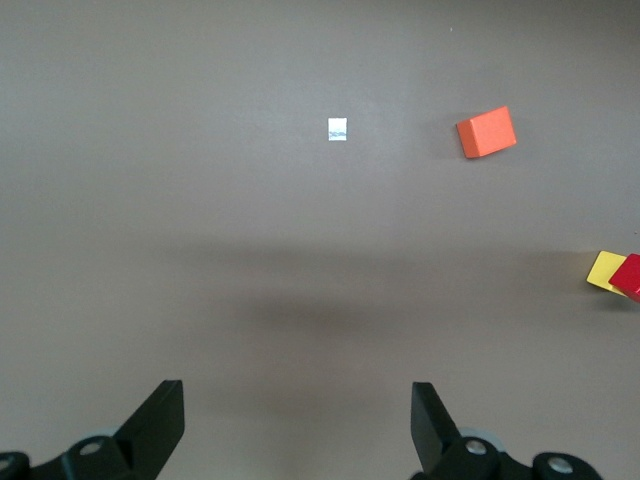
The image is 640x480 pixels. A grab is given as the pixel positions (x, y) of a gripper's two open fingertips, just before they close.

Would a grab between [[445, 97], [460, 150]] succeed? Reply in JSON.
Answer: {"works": false, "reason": "slips"}

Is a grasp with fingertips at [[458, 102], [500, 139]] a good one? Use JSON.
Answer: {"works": false, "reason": "finger_hits_object"}

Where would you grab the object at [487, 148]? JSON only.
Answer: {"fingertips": [[476, 164], [483, 104]]}

